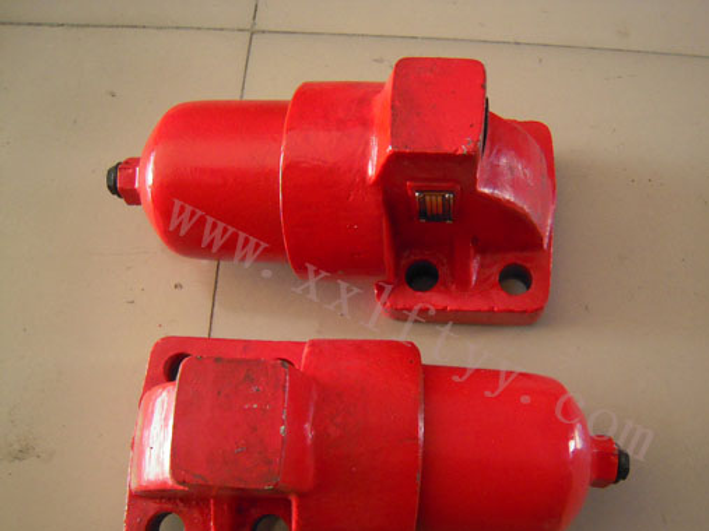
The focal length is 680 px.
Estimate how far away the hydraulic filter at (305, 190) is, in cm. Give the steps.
Endpoints: (107, 174), (555, 196)
Physical span ≈ 22.5 cm
Apparent span = √((555 - 107)² + (196 - 174)²) = 449 px
Distance = focal length · physical span / apparent span = 680 · 22.5 / 449 = 34.1 cm
